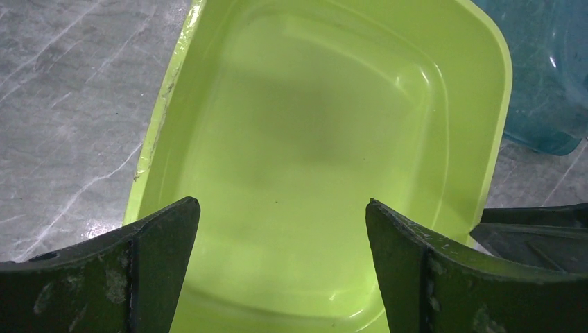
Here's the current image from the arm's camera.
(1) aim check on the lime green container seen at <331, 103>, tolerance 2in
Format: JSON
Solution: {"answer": false}
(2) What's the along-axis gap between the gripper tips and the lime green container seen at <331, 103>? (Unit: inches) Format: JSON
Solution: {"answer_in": 6.6}
